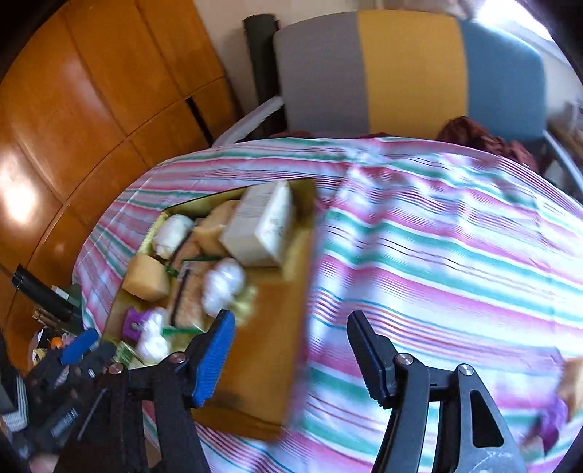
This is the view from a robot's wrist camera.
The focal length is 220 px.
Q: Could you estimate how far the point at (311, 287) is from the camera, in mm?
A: 234
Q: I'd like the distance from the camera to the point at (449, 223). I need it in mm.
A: 227
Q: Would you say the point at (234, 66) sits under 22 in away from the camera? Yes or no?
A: No
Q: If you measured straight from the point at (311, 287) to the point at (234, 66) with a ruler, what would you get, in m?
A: 1.408
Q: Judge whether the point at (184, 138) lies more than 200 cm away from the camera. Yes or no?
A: No
